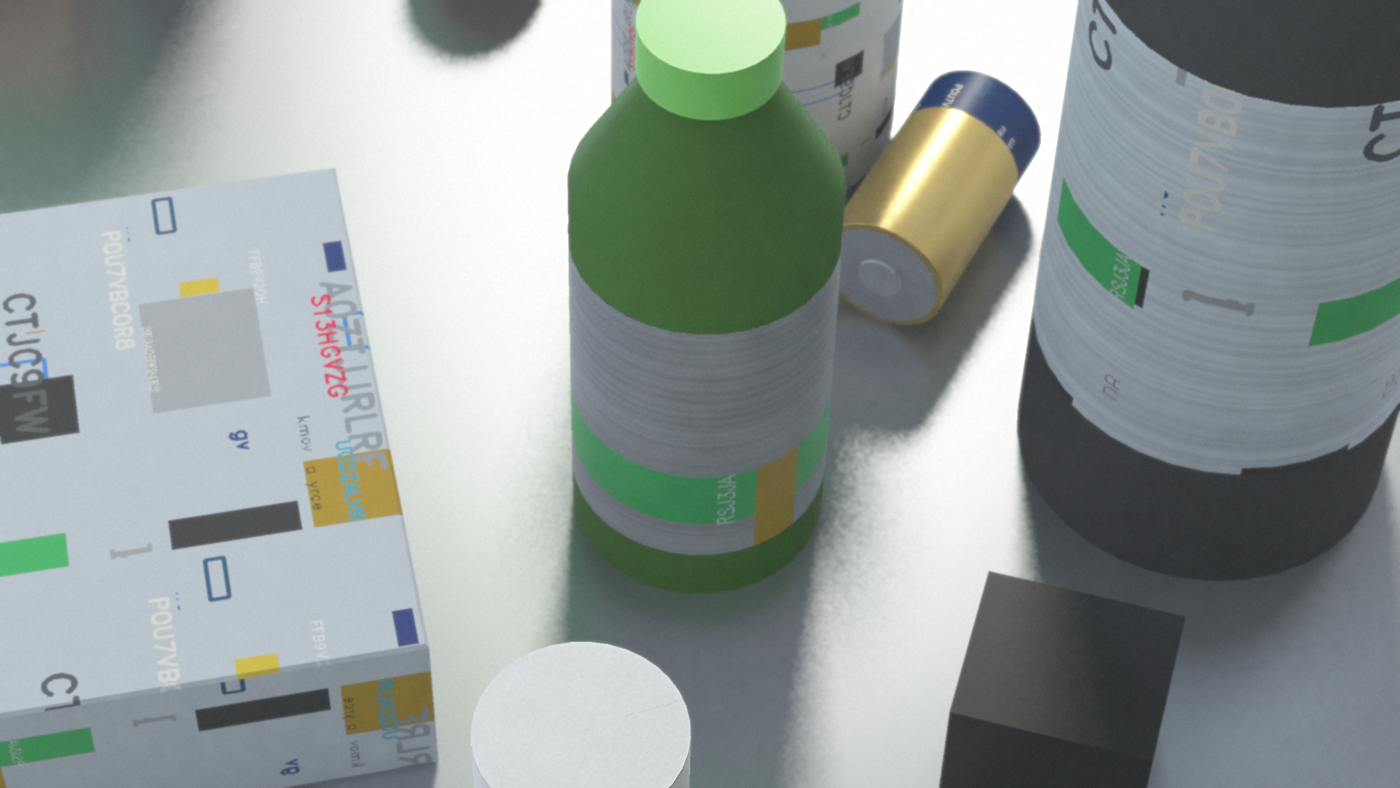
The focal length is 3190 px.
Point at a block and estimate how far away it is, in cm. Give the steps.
Pixel: (1059, 690)
Edge pixels: (959, 677), (1161, 723)
Size in the image = sqrt((1161 - 959)**2 + (723 - 677)**2) = 207 px
Physical size ~ 4.3 cm
Distance from the camera = focal length * physical size / size in the image = 3190 * 4.3 / 207 = 66.3 cm
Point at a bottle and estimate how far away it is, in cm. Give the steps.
Pixel: (702, 304)
Edge pixels: (568, 297), (837, 297)
Size in the image = 837 - 568 = 269 px
Physical size ~ 5.8 cm
Distance from the camera = focal length * physical size / size in the image = 3190 * 5.8 / 269 = 68.8 cm
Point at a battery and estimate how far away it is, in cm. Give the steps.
Pixel: (935, 195)
Edge pixels: (860, 309), (1003, 82)
Size in the image = sqrt((1003 - 860)**2 + (309 - 82)**2) = 268 px
Physical size ~ 6.8 cm
Distance from the camera = focal length * physical size / size in the image = 3190 * 6.8 / 268 = 80.9 cm
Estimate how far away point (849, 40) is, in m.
0.77
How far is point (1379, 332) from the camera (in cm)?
68.4
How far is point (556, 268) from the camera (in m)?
0.80
